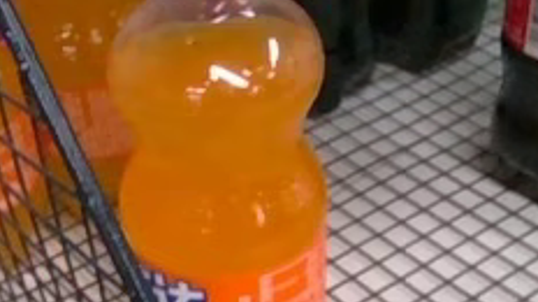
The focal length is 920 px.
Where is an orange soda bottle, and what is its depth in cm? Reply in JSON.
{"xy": [216, 61], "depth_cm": 22.8}
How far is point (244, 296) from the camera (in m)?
0.267
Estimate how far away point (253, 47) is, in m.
0.229
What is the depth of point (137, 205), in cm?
26.3
